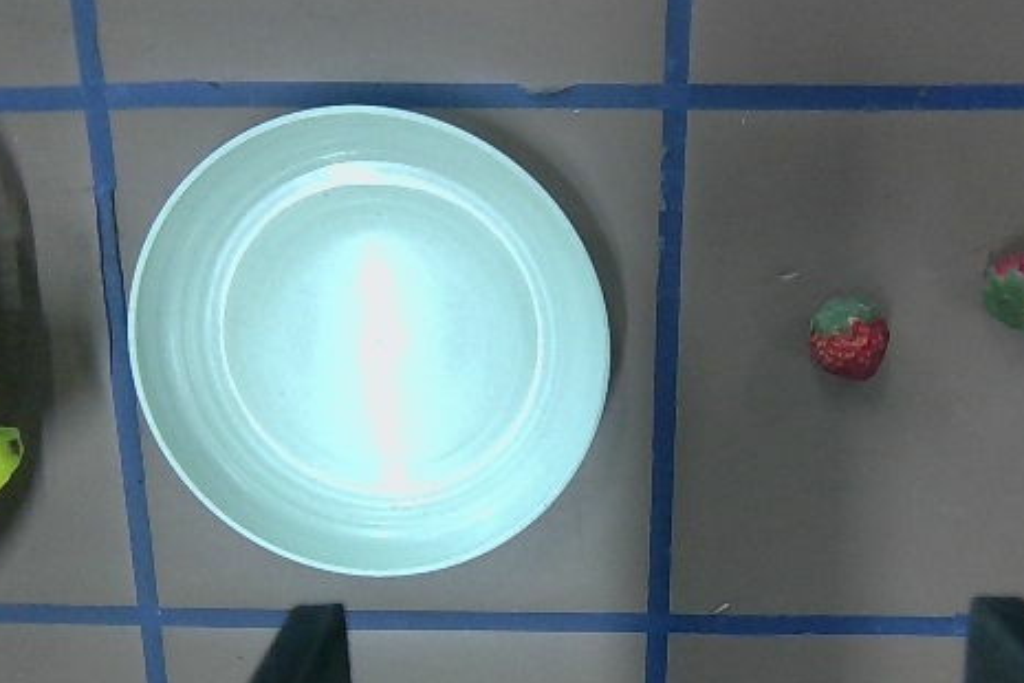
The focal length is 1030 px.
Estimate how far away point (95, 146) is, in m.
0.427
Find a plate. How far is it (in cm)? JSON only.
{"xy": [371, 318], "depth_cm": 43.8}
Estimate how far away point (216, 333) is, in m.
0.438
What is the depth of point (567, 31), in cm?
41.2
